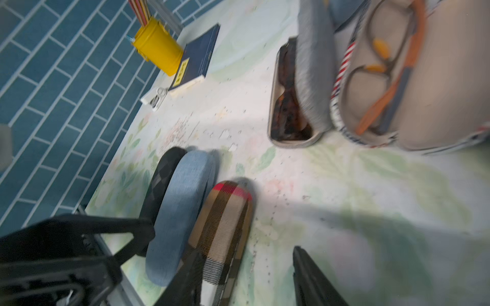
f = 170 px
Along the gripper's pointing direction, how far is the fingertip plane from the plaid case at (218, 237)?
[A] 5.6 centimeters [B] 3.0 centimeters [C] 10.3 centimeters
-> A
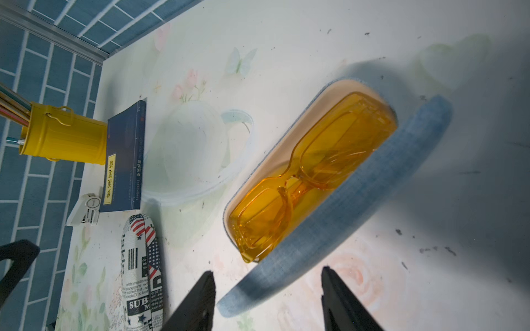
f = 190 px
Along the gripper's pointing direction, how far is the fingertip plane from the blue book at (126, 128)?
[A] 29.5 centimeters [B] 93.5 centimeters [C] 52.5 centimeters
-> A
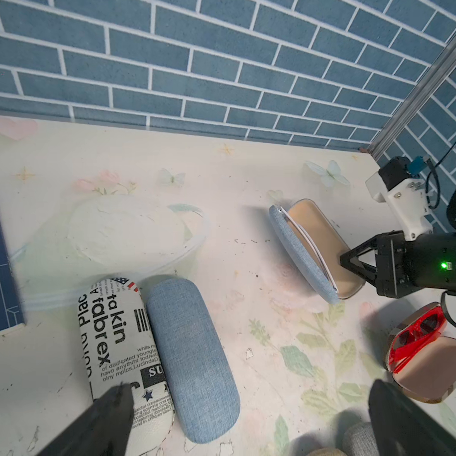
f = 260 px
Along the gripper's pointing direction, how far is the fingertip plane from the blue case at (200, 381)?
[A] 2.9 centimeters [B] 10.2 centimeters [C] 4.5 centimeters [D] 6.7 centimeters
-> B
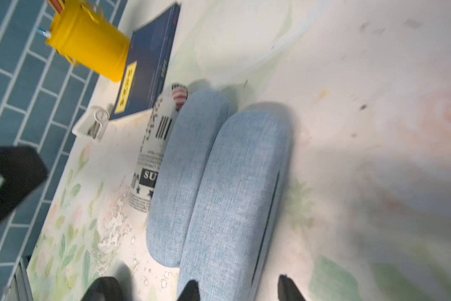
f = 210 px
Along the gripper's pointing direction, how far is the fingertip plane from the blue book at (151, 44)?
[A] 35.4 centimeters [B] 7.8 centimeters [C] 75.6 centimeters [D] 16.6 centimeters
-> A
